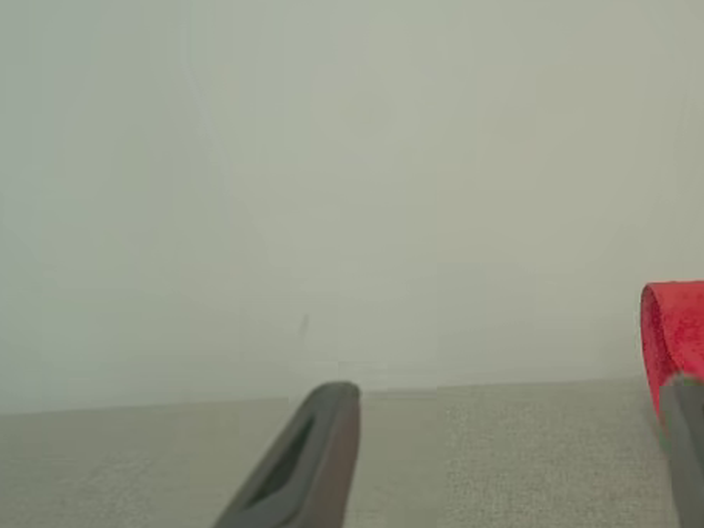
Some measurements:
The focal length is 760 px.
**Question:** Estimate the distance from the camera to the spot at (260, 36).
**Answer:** It's roughly 626 millimeters from the lens.

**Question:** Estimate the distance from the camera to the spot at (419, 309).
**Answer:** It's roughly 652 millimeters from the lens.

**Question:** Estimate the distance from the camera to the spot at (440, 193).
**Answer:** It's roughly 625 millimeters from the lens.

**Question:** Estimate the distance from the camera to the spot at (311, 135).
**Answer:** It's roughly 636 millimeters from the lens.

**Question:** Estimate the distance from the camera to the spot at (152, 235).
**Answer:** It's roughly 682 millimeters from the lens.

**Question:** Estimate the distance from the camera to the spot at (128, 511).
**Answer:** It's roughly 382 millimeters from the lens.

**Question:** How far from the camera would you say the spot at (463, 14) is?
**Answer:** The depth is 592 millimeters.

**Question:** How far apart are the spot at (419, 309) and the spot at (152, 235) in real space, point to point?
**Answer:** The distance is about 223 millimeters.

